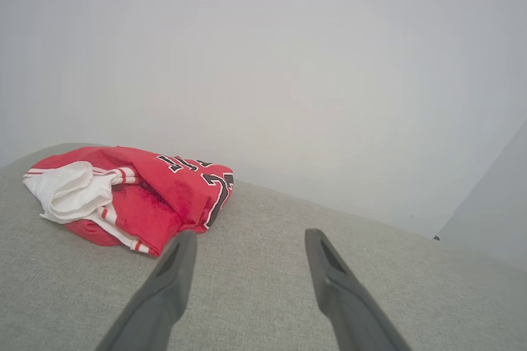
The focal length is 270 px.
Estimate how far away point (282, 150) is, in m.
0.704
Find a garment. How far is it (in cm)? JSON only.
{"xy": [128, 195], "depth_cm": 29.0}
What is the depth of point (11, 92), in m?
0.702
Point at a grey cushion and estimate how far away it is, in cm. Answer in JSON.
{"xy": [17, 292], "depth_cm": 21.2}
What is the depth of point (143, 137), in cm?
72.4
